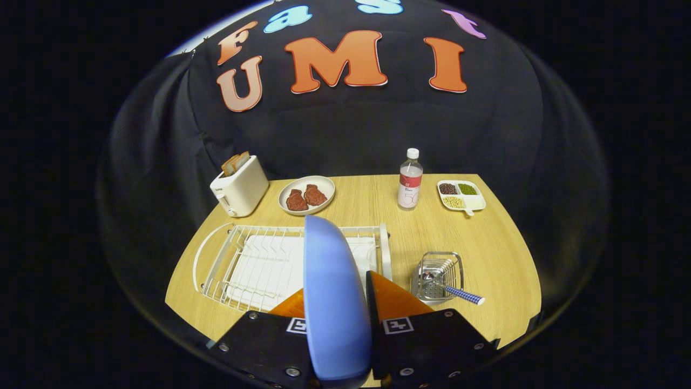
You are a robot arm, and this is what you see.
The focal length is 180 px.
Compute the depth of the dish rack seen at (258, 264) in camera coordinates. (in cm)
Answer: 37.4 cm
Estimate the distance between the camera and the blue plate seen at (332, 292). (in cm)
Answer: 7.3 cm
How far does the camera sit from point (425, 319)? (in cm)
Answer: 6.2 cm
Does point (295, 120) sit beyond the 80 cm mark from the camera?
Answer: no
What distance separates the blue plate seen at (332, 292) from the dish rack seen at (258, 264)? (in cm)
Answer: 39.6 cm
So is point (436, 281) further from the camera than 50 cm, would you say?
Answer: no
